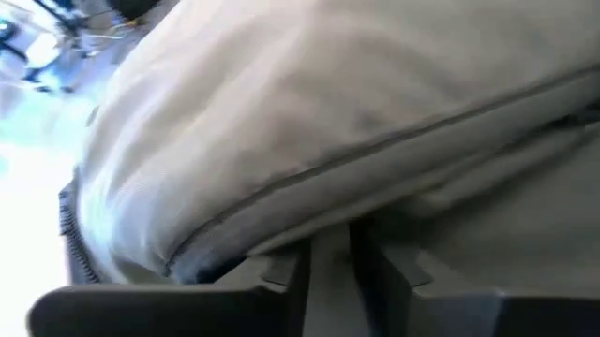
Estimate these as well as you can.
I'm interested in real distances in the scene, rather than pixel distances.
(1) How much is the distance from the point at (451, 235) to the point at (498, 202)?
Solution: Roughly 1.7 cm in a straight line.
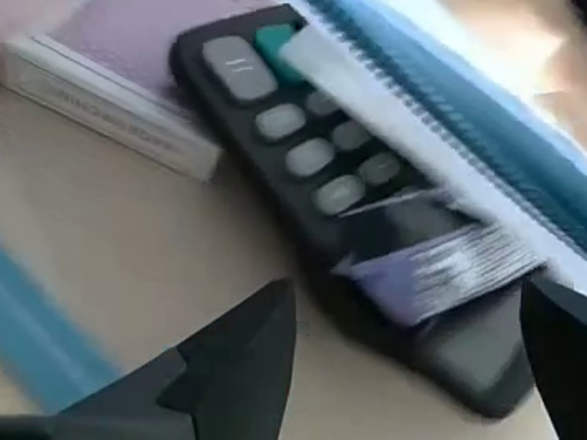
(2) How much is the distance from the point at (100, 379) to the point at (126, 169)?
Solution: Roughly 6.5 cm in a straight line.
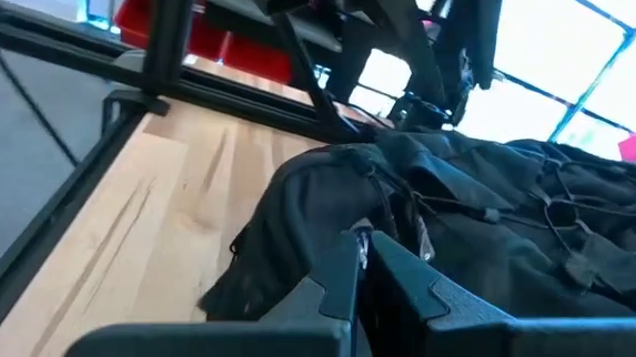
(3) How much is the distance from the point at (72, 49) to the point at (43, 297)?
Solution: Roughly 32.3 cm in a straight line.
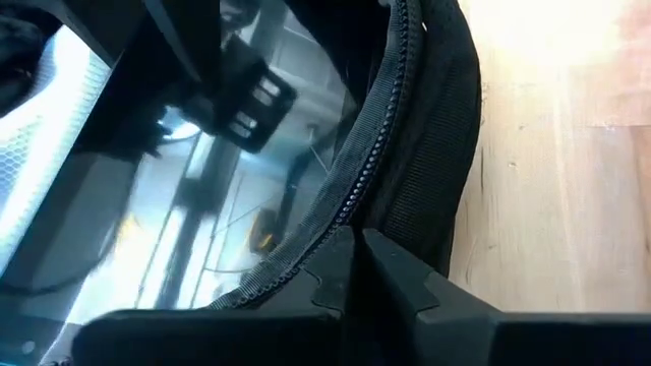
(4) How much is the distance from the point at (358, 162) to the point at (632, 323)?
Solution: Roughly 7.9 cm in a straight line.
